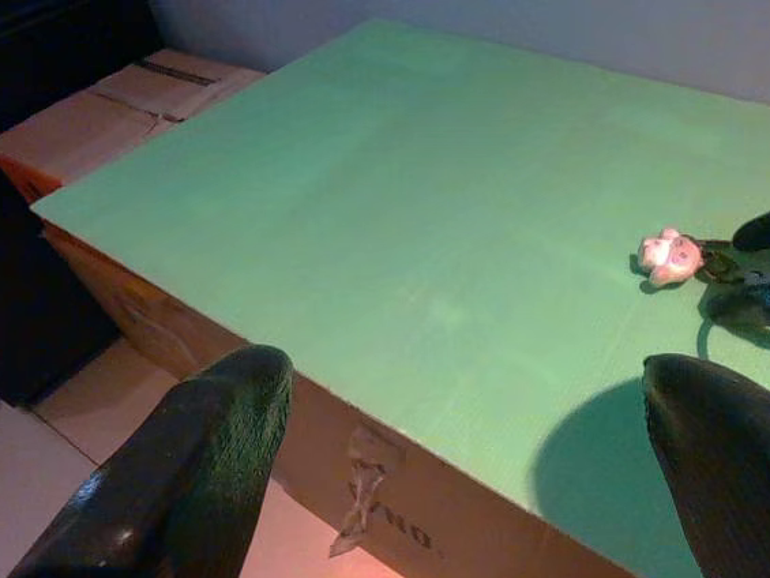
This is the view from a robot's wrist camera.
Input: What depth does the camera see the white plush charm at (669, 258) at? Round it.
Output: ~35 centimetres
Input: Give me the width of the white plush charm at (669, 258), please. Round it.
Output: ~3 centimetres
